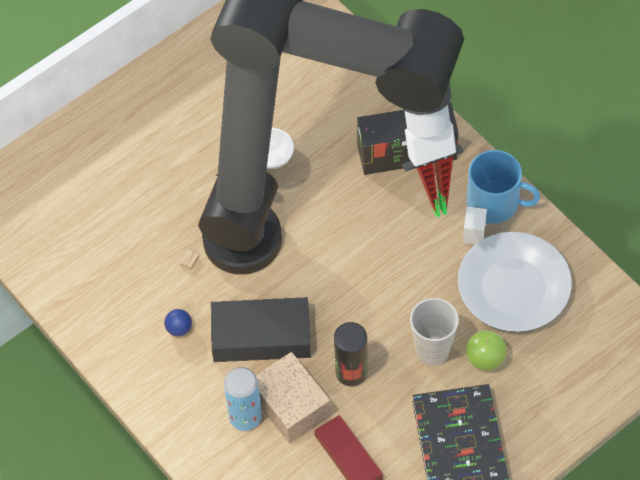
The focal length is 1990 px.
Measure the straight-line distance from the plate near 514,281 to the can near 351,354. In feet, please.

approx 1 foot

what depth is the ball near 178,322 at
In feet, please.

Roughly 11 feet from the viewpoint.

Along the viewing direction, how far away is the box near 260,329 in feet?

It's about 11 feet away.

Camera distance of the can near 351,354 in feet?

Around 10 feet.

